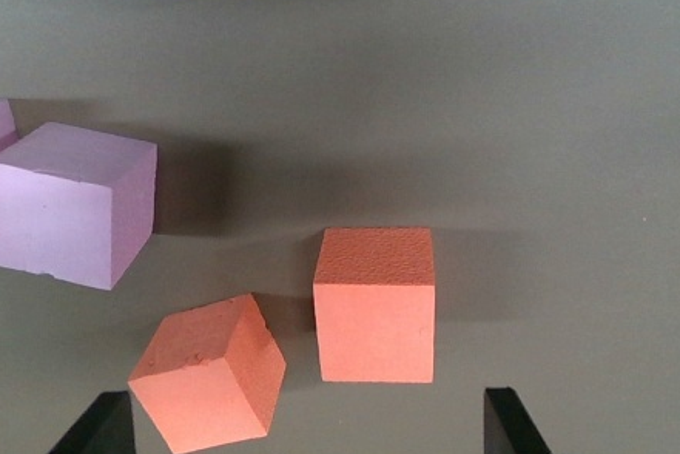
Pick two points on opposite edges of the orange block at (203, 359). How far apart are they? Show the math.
Real span ≈ 7.9 cm
Edge pixels: (190, 311), (225, 442)
Apparent span = sqrt((225 - 190)^2 + (442 - 311)^2) = 136 px
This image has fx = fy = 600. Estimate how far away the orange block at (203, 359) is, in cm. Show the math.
Depth = focal length * real span / apparent span = 600 * 7.9 / 136 = 34.9 cm
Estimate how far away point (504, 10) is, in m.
0.29
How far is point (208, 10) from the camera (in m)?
0.30
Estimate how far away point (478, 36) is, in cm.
29.3
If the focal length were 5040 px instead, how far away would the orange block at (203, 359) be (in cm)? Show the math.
Depth = focal length * real span / apparent span = 5040 * 7.9 / 136 = 292.8 cm
